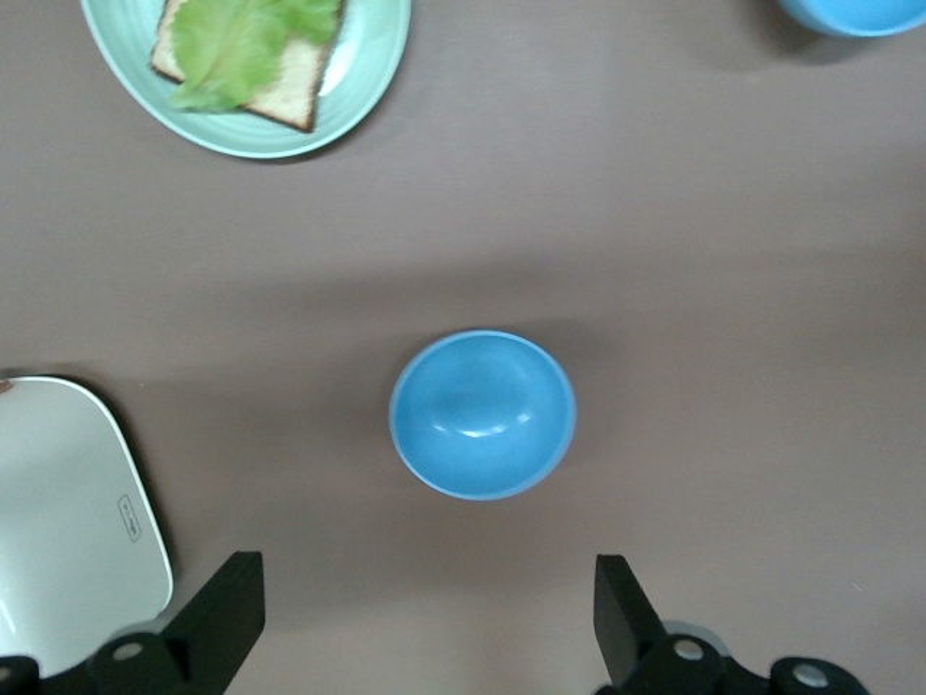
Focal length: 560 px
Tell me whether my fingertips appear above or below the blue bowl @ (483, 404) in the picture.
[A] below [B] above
[A]
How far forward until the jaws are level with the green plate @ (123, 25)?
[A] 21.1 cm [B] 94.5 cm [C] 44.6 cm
[A]
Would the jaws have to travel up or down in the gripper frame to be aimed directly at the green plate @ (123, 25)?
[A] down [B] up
[B]
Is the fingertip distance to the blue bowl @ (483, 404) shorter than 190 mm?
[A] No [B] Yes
[A]
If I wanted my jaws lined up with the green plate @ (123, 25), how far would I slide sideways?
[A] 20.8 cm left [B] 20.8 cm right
[A]
